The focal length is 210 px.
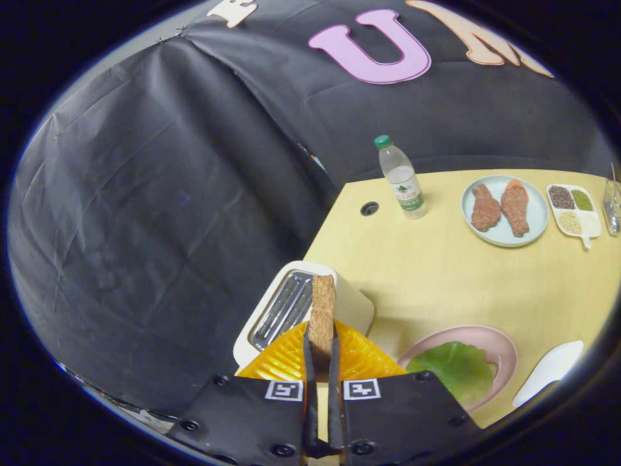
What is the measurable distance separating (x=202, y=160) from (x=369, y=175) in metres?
0.57

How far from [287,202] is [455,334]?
0.67 m

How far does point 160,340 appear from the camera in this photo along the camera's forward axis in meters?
0.47

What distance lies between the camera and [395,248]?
1.432ft

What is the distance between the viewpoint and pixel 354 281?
43.8 centimetres

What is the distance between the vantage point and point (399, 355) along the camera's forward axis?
0.878 ft

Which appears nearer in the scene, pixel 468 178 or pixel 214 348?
pixel 468 178

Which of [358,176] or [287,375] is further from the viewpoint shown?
[358,176]

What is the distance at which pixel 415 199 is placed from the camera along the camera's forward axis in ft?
1.35

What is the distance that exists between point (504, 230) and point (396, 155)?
276 mm

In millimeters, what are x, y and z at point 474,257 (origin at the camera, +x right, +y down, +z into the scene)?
(302, 48, 304)

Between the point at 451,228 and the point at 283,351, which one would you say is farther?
the point at 451,228

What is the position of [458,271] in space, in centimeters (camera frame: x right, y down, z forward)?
(26.5, 7.7, 30.9)

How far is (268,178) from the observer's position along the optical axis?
698mm

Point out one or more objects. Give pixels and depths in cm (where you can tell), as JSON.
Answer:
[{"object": "water bottle", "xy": [402, 177]}, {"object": "yellow counter", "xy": [454, 271], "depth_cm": 31.5}, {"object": "divided grain dish", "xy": [574, 210]}]

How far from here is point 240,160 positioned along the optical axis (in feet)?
2.10

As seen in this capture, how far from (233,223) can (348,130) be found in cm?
50.3

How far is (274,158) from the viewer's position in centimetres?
69.6
